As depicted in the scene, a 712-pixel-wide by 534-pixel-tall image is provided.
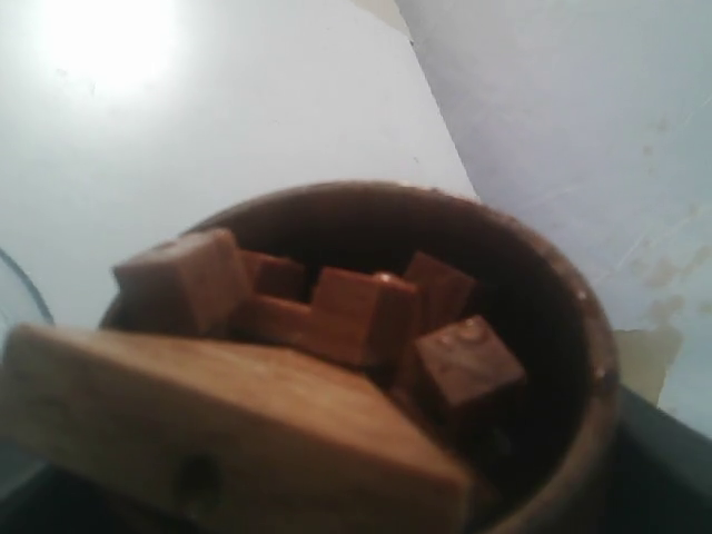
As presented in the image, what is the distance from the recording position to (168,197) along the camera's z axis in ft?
1.301

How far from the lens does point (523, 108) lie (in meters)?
0.741

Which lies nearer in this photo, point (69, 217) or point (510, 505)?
point (510, 505)

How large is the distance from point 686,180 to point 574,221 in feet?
0.399

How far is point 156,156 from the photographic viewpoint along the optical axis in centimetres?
41.7

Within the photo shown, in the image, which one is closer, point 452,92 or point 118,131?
point 118,131

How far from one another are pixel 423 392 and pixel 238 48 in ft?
1.951

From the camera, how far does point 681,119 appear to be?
1.865ft

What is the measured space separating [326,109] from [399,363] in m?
0.575

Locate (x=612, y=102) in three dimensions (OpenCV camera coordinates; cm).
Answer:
(29.7, -16.0, 63.7)

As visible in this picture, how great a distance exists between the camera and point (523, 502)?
0.203 ft

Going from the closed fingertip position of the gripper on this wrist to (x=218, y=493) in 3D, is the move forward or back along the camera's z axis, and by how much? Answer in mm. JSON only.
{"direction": "back", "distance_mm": 59}

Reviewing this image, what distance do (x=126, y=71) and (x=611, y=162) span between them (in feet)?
1.664

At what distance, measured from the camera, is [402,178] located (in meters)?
0.638

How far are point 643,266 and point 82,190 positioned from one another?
51.7 centimetres

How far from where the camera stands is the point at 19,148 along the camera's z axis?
34.5cm

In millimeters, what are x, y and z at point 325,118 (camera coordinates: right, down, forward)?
(-33, -140, 623)

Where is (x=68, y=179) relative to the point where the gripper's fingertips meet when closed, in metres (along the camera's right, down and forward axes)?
(-0.184, -0.073, 0.232)

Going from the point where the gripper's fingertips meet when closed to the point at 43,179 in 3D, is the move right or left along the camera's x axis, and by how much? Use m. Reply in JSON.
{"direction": "left", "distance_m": 0.193}

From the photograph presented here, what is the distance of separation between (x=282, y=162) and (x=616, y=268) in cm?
36.8

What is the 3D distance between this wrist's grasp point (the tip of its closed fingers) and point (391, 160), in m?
0.549

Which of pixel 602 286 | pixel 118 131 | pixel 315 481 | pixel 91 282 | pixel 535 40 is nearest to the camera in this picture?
pixel 315 481

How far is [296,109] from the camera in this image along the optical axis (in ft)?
1.962

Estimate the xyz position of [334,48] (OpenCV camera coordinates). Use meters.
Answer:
(-0.029, -0.276, 0.786)

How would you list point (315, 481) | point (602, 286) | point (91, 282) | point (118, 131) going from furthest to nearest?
point (602, 286) > point (118, 131) > point (91, 282) > point (315, 481)

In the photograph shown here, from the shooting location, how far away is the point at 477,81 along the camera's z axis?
82.7 centimetres

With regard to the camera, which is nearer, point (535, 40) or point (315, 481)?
point (315, 481)
